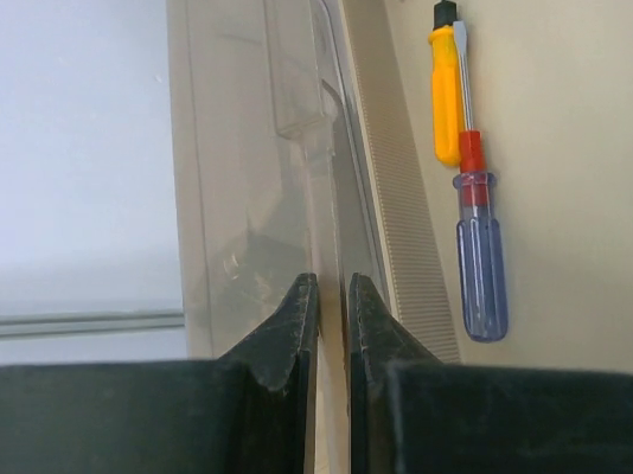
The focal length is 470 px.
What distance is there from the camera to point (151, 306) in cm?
89.4

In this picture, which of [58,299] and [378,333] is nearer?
[378,333]

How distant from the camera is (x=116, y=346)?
2.781ft

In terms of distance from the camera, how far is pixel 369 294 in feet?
0.397

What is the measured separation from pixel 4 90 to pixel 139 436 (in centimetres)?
59.7

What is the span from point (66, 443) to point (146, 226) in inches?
29.30

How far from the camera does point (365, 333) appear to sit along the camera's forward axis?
0.094 meters

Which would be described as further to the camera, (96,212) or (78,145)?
(96,212)

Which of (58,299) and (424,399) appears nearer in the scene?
(424,399)

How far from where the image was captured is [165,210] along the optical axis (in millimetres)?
722

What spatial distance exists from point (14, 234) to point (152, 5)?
0.377 meters

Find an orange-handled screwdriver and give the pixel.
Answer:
[445,97]

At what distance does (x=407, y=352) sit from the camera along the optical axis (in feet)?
0.277

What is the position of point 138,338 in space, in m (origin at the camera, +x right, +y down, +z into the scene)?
(-0.329, 0.187, 0.876)

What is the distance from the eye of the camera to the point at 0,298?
73.4 centimetres

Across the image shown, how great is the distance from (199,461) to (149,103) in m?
0.608

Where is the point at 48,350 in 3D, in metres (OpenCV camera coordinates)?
(-0.442, 0.186, 0.783)

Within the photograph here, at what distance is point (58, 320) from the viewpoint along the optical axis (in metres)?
0.805
